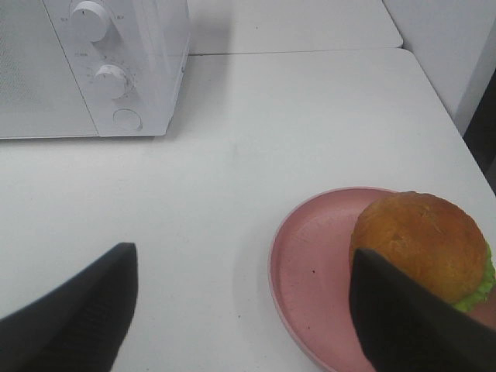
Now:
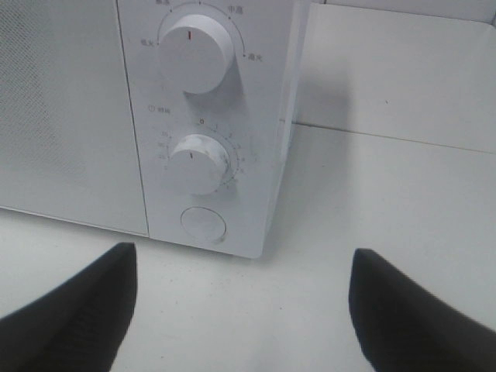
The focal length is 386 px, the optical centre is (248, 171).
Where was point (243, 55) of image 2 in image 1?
[114, 17]
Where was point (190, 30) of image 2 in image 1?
[83, 10]
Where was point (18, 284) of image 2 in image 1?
[29, 174]
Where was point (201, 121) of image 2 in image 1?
[105, 57]
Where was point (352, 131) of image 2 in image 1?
[230, 53]
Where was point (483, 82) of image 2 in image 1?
out of view
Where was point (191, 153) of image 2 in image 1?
[104, 74]
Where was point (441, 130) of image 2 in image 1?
[293, 40]
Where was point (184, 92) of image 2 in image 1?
[91, 42]
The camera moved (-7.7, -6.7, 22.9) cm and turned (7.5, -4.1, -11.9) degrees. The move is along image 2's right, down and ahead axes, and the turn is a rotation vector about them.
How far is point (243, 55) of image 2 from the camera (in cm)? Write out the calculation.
Match in image 1: (114, 17)
Lens distortion: small
With the camera's turn undone = (114, 17) rotated by (-7.5, 4.1, 11.9) degrees = (176, 55)
Parallax in x = 176 - 243 = -67 px
Pixels from centre = 176 - 248 = -72 px
Depth = (focal length * move right - pixels from centre * move ahead) / parallax = (386 * (-7.7) - (-72) * 22.9) / (-67) = (-2972.2 - (-1648.8)) / (-67) = -1323.4 / (-67) = 19.8 cm
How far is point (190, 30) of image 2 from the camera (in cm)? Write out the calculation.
Match in image 1: (83, 10)
Lens distortion: small
With the camera's turn undone = (83, 10) rotated by (-7.5, 4.1, 11.9) degrees = (150, 44)
Parallax in x = 150 - 190 = -40 px
Pixels from centre = 150 - 248 = -98 px
Depth = (focal length * move right - pixels from centre * move ahead) / parallax = (386 * (-7.7) - (-98) * 22.9) / (-40) = (-2972.2 - (-2244.2)) / (-40) = -728 / (-40) = 18.2 cm
